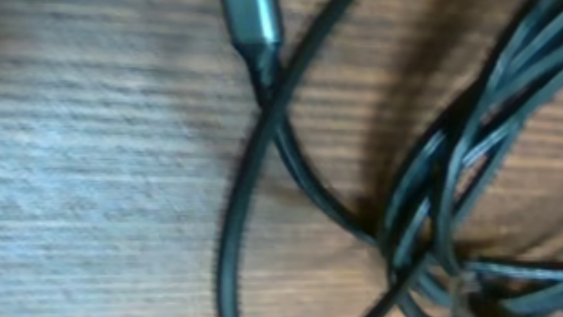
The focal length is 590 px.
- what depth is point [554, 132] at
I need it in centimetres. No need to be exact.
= 16
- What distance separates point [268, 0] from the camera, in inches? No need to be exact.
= 4
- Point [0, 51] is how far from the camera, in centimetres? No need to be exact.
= 11
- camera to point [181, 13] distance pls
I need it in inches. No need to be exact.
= 5
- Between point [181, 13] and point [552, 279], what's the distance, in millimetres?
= 134
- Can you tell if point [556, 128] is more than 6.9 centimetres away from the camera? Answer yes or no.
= Yes.
